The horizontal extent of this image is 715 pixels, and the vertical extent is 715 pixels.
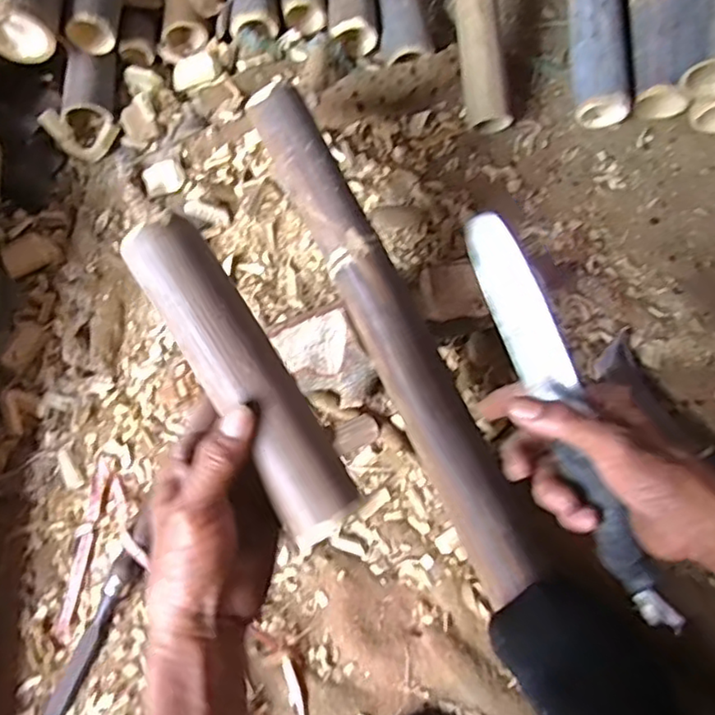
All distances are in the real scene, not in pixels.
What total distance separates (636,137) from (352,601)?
1.948 ft

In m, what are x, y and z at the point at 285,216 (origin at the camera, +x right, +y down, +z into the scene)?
(-0.081, -0.158, 0.684)

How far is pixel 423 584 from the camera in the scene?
594 mm

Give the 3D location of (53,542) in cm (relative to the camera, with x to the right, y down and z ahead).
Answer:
(-27.7, 16.5, 57.8)

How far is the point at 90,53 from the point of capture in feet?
2.191

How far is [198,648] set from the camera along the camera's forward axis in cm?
36.0

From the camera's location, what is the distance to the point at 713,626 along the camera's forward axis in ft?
1.882

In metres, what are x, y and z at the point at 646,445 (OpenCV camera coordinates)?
(0.169, 0.050, 0.392)

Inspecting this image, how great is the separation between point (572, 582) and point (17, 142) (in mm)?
702

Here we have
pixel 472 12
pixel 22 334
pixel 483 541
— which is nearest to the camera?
pixel 483 541

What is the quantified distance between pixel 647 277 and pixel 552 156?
6.72 inches

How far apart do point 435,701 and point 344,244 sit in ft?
1.294

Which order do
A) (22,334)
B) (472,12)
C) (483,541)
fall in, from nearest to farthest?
(483,541)
(22,334)
(472,12)

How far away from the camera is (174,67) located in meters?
0.725

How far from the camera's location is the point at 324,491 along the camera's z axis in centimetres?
38.2

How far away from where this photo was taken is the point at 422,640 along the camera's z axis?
0.581 meters

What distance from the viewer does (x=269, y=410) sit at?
1.248ft

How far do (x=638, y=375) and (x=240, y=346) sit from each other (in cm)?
43.7

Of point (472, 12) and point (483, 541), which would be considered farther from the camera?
point (472, 12)

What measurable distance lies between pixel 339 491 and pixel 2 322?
43.8 cm

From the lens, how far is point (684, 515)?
386 mm

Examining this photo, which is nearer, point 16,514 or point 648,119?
point 16,514
